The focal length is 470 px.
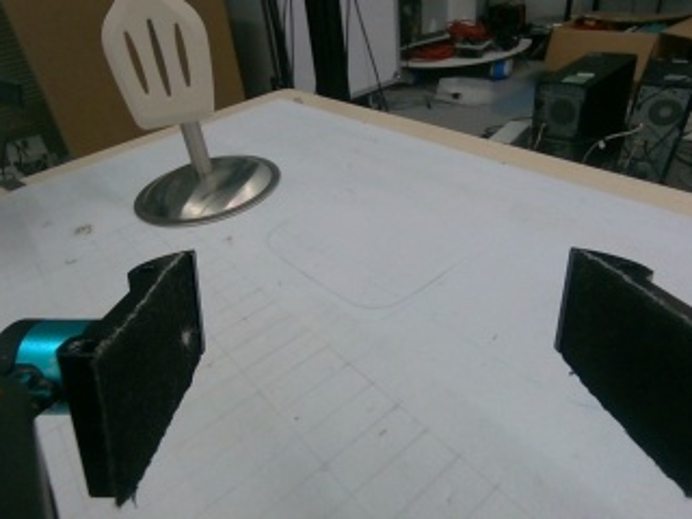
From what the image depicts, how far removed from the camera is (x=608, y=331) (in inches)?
3.48

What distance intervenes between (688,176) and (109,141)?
6.851 ft

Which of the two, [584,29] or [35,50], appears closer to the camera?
[35,50]

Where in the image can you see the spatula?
(156, 59)

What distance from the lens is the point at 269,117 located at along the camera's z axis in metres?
0.629

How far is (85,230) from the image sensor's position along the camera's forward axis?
1.412 feet

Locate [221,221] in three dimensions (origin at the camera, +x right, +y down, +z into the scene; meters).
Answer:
(-0.109, -0.033, 0.408)

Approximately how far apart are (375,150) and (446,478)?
35.9 cm

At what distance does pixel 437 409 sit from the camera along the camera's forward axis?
22.3cm

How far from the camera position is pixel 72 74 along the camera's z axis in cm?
165.5

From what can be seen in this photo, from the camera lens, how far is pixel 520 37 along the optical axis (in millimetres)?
2847

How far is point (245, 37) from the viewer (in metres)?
2.247

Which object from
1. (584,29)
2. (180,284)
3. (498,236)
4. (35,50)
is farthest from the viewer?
(584,29)

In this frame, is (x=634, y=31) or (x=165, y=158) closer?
(x=165, y=158)

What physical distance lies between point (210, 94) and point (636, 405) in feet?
1.359

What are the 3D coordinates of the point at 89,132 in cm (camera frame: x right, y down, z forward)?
(-98.4, -48.6, 175.9)

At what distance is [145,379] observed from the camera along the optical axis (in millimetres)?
75

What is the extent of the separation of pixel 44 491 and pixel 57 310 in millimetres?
340
